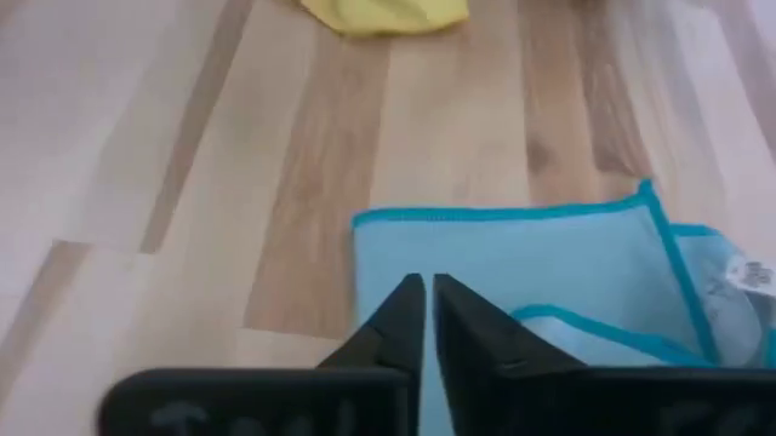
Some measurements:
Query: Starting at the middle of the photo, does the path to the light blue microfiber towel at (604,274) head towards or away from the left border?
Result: away from
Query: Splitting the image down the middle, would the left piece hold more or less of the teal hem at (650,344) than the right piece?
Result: less
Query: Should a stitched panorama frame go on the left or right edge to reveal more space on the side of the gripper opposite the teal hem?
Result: left
